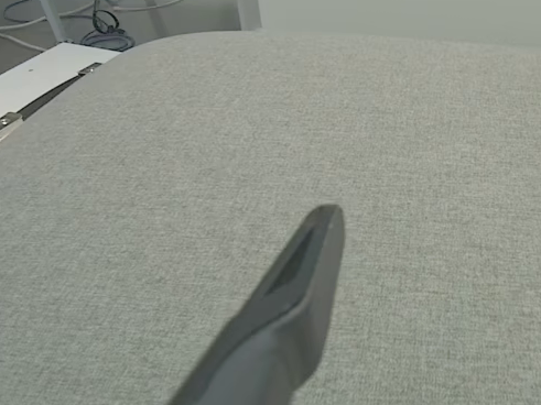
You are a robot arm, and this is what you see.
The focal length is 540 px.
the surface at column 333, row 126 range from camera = 35 cm
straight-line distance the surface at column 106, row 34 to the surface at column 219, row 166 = 124 cm
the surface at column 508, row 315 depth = 22 cm
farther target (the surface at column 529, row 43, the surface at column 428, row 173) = the surface at column 529, row 43
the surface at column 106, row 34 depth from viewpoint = 146 cm
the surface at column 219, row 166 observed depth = 33 cm
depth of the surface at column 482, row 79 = 37 cm
